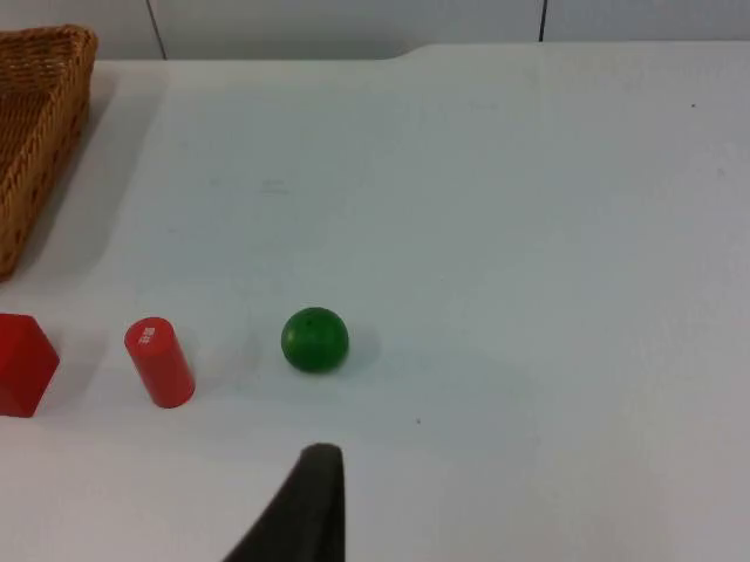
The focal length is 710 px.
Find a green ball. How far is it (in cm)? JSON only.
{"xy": [314, 340], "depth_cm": 44.4}
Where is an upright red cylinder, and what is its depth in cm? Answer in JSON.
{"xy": [159, 362], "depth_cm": 42.4}
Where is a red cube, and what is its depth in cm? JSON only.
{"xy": [21, 364], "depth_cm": 44.6}
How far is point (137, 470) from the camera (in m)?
0.434
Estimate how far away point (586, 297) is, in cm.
49.8
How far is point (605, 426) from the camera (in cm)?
43.3
